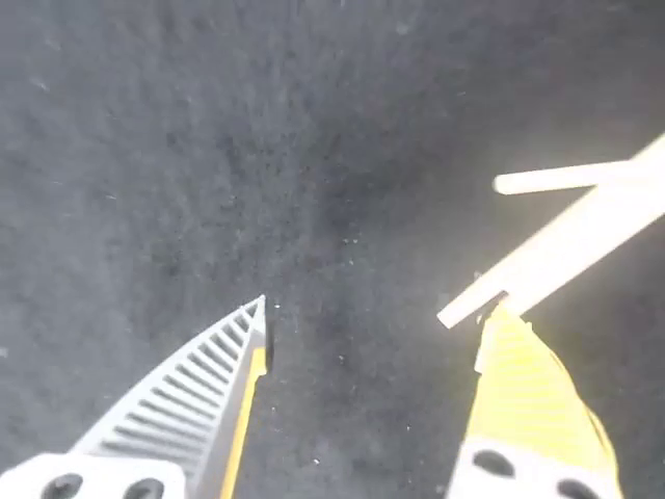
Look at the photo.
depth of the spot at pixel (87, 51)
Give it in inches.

around 6.2in

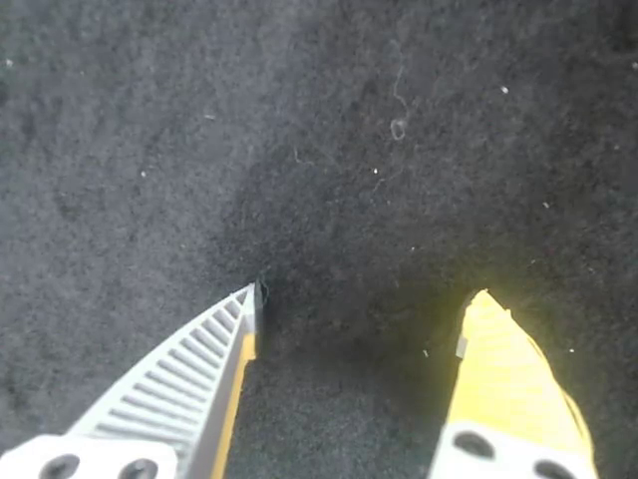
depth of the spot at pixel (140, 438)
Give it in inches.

around 3.0in

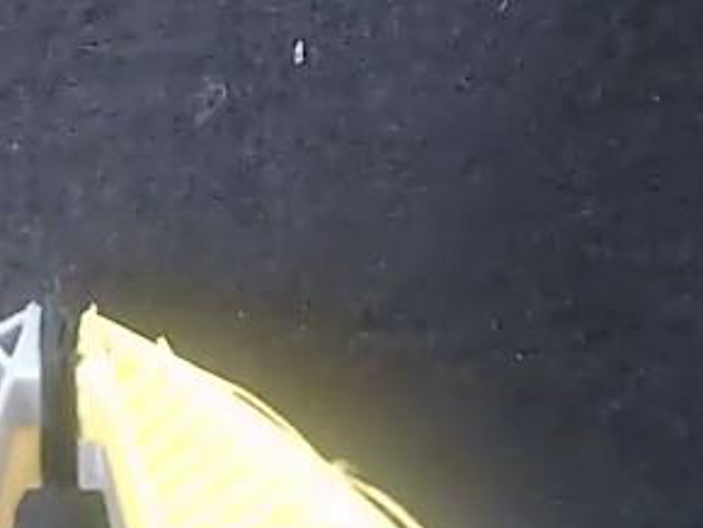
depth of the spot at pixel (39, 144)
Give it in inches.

around 6.0in

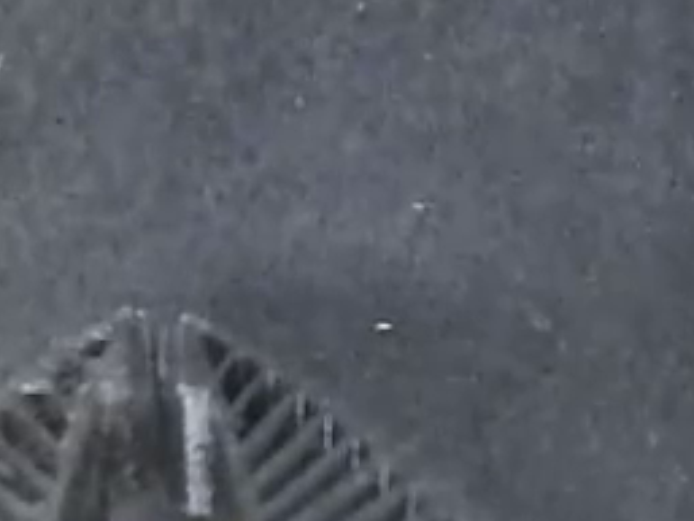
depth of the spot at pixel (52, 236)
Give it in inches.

around 5.8in

